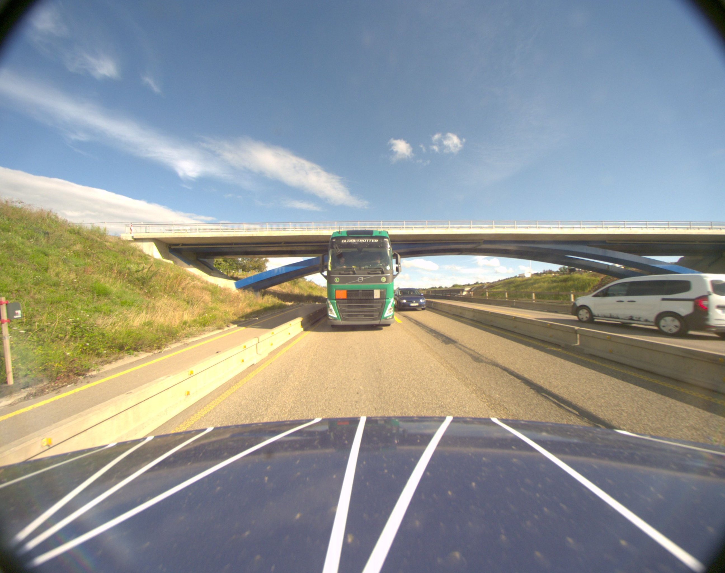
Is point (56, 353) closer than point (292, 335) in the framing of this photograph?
Yes

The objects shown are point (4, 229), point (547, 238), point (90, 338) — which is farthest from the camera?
point (547, 238)

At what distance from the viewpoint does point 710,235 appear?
29004mm

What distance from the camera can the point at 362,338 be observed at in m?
8.38

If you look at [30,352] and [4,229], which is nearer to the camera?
[30,352]

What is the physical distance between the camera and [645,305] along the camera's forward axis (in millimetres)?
7832

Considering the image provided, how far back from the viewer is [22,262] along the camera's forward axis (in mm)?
9551

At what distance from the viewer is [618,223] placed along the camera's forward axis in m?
28.4

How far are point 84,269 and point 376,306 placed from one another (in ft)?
45.1

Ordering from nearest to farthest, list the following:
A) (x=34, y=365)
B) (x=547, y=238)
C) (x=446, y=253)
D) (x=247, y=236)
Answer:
1. (x=34, y=365)
2. (x=247, y=236)
3. (x=547, y=238)
4. (x=446, y=253)

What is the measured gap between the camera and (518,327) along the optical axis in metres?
7.68

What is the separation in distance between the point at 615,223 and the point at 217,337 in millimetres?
39610

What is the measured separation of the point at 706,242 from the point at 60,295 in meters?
57.5

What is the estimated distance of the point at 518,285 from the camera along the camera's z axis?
76.4m

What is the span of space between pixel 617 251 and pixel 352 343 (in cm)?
4563

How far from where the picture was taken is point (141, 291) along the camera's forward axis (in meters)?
12.9

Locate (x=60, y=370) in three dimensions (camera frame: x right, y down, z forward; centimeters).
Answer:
(-580, 155, 486)

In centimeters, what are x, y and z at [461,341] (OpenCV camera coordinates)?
(285, 152, 741)

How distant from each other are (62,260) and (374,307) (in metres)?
14.0

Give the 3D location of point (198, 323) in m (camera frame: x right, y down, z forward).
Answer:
(-6.98, 1.45, 10.75)

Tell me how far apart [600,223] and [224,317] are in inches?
1485

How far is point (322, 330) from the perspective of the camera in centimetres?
1022

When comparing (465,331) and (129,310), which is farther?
(129,310)
